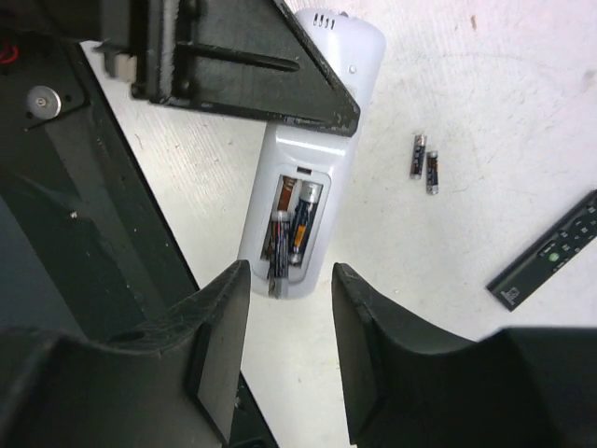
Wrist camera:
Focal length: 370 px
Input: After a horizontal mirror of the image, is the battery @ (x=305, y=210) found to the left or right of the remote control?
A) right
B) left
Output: A)
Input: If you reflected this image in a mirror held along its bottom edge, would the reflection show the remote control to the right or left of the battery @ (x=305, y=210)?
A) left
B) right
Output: B)
